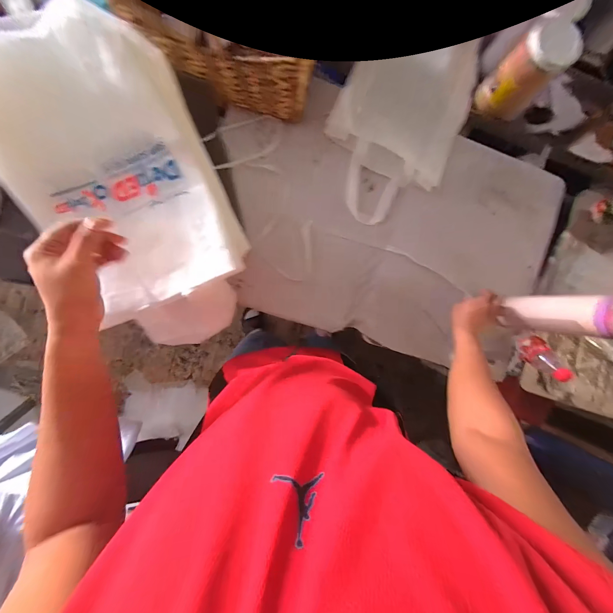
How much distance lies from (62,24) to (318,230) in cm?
50.2

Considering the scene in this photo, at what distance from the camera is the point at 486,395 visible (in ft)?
1.317

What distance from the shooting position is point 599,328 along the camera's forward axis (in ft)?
1.490

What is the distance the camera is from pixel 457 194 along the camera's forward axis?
63.7 cm

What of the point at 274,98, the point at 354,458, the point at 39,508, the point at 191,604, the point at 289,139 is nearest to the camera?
the point at 191,604

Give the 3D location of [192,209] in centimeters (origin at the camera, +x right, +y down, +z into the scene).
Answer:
(-19.3, -16.5, 43.9)

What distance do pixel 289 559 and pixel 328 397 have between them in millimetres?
163

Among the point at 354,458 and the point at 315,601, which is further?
the point at 354,458

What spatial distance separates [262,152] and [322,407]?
57.0 centimetres

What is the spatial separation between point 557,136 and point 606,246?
0.337 m

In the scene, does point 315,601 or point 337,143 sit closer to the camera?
point 315,601

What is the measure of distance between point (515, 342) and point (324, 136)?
27.32 inches

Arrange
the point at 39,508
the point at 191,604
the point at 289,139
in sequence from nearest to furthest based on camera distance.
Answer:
the point at 191,604 → the point at 39,508 → the point at 289,139

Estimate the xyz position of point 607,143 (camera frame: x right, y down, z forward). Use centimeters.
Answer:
(76.1, -41.2, 65.2)

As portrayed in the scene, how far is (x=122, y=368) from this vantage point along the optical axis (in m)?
1.348

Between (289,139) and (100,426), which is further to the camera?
(289,139)

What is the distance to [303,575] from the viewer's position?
0.503 ft

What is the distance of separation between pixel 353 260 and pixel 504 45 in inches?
22.14

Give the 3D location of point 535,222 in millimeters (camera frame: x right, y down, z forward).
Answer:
(573, -209, 645)

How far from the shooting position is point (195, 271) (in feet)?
1.454

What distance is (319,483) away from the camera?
21.3 centimetres

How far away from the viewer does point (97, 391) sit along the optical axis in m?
0.321

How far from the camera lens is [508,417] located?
369 millimetres
